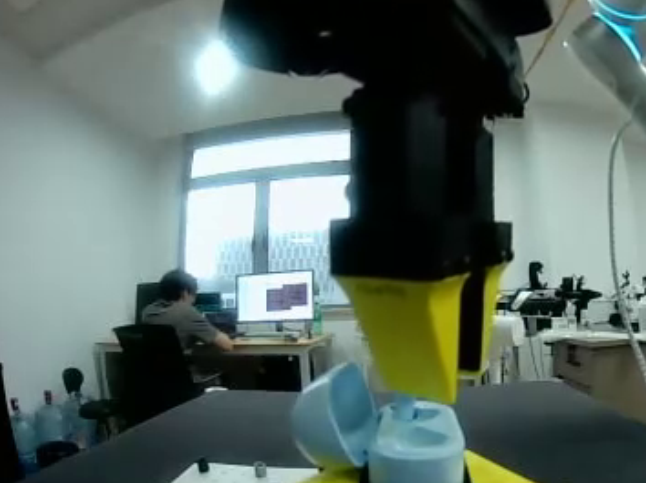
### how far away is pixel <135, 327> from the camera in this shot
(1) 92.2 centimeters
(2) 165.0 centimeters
2

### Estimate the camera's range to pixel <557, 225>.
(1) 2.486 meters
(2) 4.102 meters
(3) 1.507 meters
1

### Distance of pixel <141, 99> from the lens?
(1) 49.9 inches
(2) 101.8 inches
2

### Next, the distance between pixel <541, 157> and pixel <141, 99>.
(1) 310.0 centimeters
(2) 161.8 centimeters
1

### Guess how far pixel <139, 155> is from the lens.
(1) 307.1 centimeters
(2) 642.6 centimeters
1

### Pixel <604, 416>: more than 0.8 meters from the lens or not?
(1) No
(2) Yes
1

